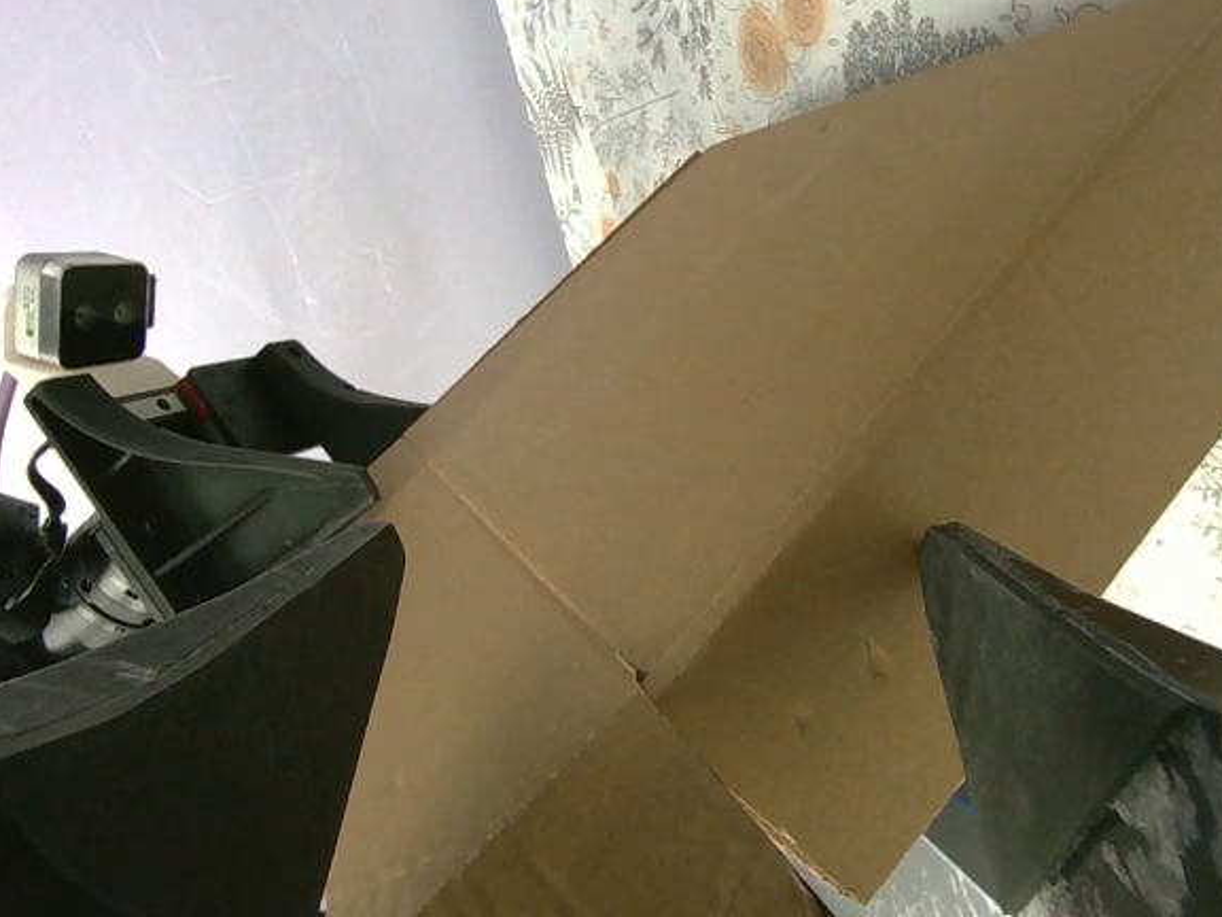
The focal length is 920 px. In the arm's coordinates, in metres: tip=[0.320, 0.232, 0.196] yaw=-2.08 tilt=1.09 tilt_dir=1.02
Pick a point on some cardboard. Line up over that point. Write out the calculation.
Cardboard: pixel (938, 313)
Spot straight below the gripper: (738, 496)
Error right in the picture ≈ -0.006 m (measured parallel to the ground, though from here the point appears right of the landing spot)
Error up in the picture ≈ 0.017 m
Picture right, in the arm's axes = (cos(yaw), sin(yaw)) = (cos(-2.08), sin(-2.08)) = (-0.487, -0.873)
Picture up, in the arm's axes = (-sin(yaw), cos(yaw)) = (0.873, -0.487)
Move = error right * picture right + error up * picture up = -0.006 * (-0.487, -0.873) + 0.017 * (0.873, -0.487) = (0.018, -0.003) m
Target = tip + move = (0.320, 0.232) + (0.018, -0.003) = (0.338, 0.229) m
Length of the move = sqrt(0.018^2 + (-0.003)^2) = 0.018 m
Lined up to begin with (within 0.02 m)? 0.018 < 0.02, so yes
